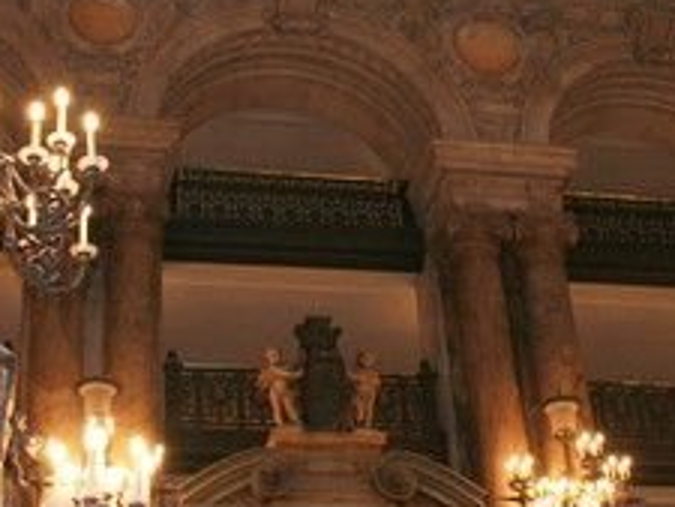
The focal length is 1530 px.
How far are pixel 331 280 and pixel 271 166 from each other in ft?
7.56

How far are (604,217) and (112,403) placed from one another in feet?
21.6

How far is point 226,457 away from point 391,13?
5.42 m

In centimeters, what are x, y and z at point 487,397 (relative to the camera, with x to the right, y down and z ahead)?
(140, 135, 1440)

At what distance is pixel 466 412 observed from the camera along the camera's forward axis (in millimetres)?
14696

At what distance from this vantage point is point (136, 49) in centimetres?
1550

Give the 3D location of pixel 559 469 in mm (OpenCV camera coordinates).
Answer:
(1943, 1893, 13496)

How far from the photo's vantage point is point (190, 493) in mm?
12802

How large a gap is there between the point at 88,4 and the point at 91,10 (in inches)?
3.2

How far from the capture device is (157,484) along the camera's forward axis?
44.0 ft

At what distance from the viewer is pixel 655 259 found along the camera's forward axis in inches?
664

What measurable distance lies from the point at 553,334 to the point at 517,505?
1942 millimetres

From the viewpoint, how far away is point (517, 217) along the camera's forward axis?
15538mm

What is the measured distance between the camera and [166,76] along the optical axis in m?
15.4

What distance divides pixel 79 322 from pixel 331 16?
14.3 ft

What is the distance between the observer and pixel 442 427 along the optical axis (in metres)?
15.1

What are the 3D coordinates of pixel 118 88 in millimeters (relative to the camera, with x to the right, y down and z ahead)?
(-2189, -1648, 15258)

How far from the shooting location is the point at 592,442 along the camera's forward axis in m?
13.3
